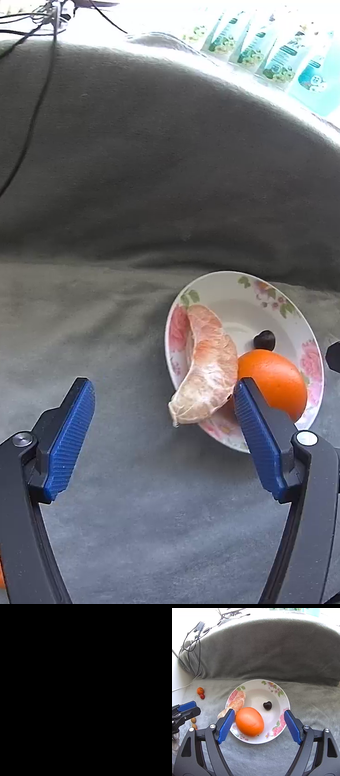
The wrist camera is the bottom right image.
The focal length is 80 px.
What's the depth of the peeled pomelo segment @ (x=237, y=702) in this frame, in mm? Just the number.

205

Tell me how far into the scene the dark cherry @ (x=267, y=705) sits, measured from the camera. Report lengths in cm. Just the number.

20.8

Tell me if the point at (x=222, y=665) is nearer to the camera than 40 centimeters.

Yep.

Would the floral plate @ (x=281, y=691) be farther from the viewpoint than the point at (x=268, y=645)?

Yep.

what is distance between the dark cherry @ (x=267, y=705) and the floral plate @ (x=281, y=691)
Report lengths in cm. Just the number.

5.2

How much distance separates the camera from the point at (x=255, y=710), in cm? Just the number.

18.3

